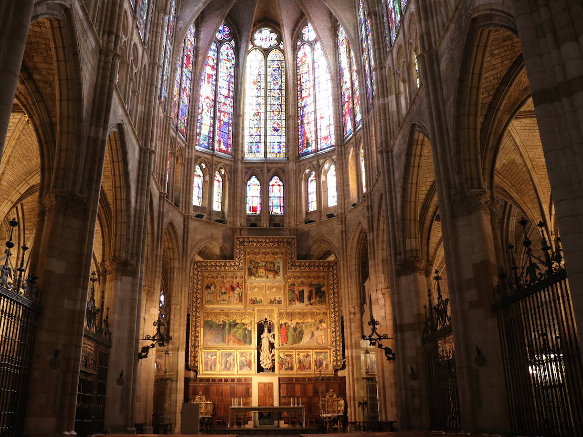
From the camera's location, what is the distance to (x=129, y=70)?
67.4ft

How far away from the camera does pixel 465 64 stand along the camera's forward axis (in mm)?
14998

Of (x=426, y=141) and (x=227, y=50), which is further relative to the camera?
(x=227, y=50)

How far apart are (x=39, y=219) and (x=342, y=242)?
18.9 metres

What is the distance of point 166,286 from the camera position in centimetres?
3097

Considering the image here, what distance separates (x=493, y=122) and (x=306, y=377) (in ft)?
58.0

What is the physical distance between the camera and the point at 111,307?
19.9 meters

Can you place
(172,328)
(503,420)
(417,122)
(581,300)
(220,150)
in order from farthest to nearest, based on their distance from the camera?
(220,150)
(172,328)
(417,122)
(503,420)
(581,300)

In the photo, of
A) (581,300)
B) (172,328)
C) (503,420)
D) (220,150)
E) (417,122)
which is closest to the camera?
(581,300)

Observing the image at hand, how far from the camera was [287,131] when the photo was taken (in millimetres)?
35406

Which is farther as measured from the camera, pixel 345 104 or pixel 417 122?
pixel 345 104

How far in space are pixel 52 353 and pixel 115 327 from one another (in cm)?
643

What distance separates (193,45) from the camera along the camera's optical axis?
3419 cm

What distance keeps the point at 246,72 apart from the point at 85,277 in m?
25.1

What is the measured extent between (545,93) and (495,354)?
6634 mm

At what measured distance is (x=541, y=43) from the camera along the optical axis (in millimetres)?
9787

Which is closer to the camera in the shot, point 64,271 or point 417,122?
point 64,271

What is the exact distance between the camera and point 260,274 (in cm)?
3103

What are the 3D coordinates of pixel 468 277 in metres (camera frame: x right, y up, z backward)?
(4.54, -1.51, -14.40)

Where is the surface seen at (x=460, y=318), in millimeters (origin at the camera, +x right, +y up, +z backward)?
(4244, -2518, -14139)

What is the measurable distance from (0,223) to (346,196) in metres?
17.3

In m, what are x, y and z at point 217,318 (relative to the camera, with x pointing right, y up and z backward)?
(-3.96, -5.36, -30.10)

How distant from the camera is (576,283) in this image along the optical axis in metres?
8.53
